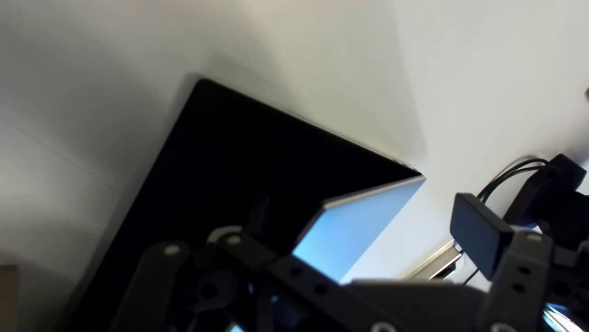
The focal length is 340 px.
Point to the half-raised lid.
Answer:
[359, 230]

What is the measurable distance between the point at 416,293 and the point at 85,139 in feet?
0.502

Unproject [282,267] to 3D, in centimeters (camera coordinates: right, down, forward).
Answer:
(-0.4, 2.7, 9.2)

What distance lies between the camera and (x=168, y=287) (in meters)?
0.091

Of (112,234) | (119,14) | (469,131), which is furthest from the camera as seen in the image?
(469,131)

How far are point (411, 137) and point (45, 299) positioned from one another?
0.281 meters

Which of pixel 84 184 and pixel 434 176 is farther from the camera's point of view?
pixel 434 176

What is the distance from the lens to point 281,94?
0.195m

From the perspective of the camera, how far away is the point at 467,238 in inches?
5.73

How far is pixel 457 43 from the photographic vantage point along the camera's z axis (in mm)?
242

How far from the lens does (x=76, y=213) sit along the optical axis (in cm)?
17.8

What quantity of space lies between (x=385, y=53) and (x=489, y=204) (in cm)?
35.4

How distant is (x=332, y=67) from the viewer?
201 mm

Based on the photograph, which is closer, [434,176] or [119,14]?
[119,14]

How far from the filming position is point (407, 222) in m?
0.388

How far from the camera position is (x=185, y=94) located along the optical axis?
0.548 ft

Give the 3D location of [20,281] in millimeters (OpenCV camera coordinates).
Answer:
(-153, 63, 186)

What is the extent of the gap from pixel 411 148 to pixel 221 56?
7.73 inches
